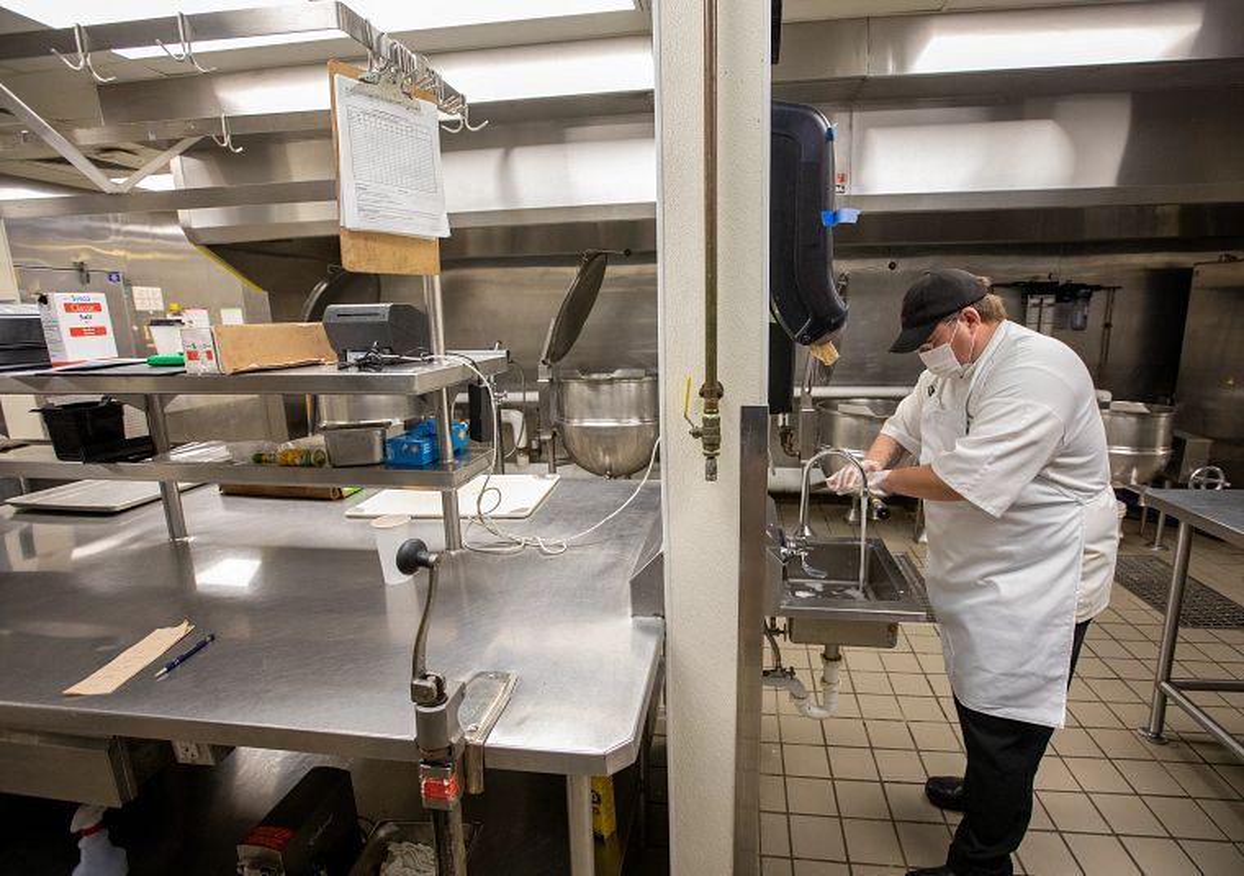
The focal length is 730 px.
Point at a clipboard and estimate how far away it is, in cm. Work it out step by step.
Location: (377, 241)
Endpoints: (334, 59), (395, 272)
Span in the image = sqrt((395 - 334)^2 + (272 - 59)^2) = 222 px
Actual span ≈ 33.4 cm
Distance from the camera = focal length * actual span / span in the image = 730 * 33.4 / 222 = 109.8 cm
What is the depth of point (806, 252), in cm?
107.4
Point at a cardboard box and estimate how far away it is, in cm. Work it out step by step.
Location: (257, 347)
Endpoints: (185, 351), (331, 344)
Span in the image = sqrt((331 - 185)^2 + (351 - 344)^2) = 146 px
Actual span ≈ 22.6 cm
Distance from the camera = focal length * actual span / span in the image = 730 * 22.6 / 146 = 113.0 cm
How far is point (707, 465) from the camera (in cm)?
98.7
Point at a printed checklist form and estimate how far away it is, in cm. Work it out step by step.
Location: (388, 162)
Endpoints: (362, 82), (413, 236)
Span in the image = sqrt((413 - 362)^2 + (236 - 82)^2) = 162 px
Actual span ≈ 24.1 cm
Distance from the camera = focal length * actual span / span in the image = 730 * 24.1 / 162 = 108.6 cm
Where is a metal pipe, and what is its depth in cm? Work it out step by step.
Location: (444, 411)
Endpoints: (434, 274), (454, 549)
Span in the image = sqrt((454 - 434)^2 + (549 - 274)^2) = 276 px
Actual span ≈ 47.8 cm
Distance from the camera = focal length * actual span / span in the image = 730 * 47.8 / 276 = 126.4 cm
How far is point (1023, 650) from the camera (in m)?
1.287
